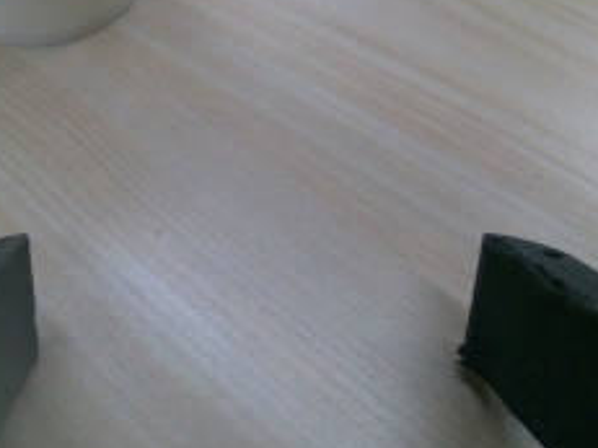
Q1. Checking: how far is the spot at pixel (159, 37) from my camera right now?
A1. 15.4 cm, roughly.

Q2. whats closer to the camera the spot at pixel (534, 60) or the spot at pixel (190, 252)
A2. The spot at pixel (190, 252), it seems.

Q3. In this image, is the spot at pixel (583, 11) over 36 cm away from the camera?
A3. No

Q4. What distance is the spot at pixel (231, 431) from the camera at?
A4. About 10.4 cm from the camera.

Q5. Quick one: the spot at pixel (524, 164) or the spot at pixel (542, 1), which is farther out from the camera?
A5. That's the spot at pixel (542, 1).

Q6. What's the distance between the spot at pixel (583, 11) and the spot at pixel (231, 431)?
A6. They're about 15.5 cm apart.

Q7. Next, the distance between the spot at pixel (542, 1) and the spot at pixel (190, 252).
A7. Estimated: 13.0 cm.

